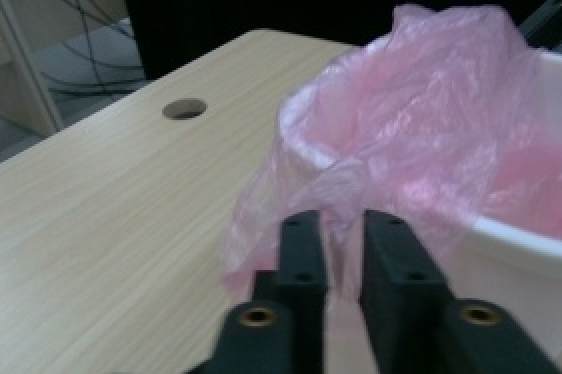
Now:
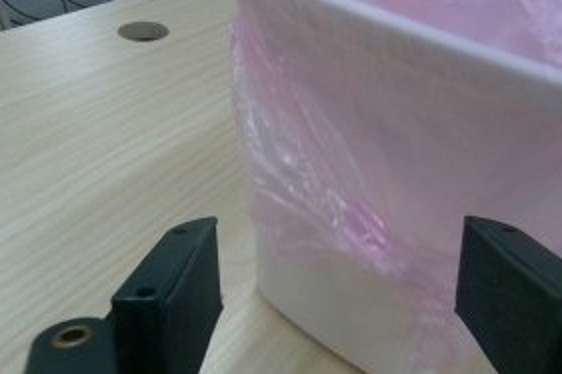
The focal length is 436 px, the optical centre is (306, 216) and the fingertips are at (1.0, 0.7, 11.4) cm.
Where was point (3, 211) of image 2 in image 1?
[99, 302]
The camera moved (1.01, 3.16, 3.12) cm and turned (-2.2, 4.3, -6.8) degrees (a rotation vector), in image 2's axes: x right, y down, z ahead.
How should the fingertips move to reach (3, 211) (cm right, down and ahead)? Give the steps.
Same point in image 1: (99, 302)
Lens distortion: small
Without the rotation = (99, 302) rotated by (2.2, -4.3, 6.8) degrees = (51, 260)
Disparity in y = 260 - 211 = 49 px
Pixels from centre = 260 - 216 = 44 px
Depth = (focal length × move down - pixels from centre × move ahead) / disparity = (436 × 3.16 - 44 × 3.12) / 49 = (1377.76 - 137.28) / 49 = 1240.48 / 49 = 25.3 cm
Right of the camera ≈ -17.8 cm
Down from the camera ≈ -0.3 cm
Offset = (right, down, depth) - fingertips = (-17.8, -0.3, 25.3) - (1.0, 0.7, 11.4) = (-18.8, -1.0, 13.9) cm
Between the fingers? no
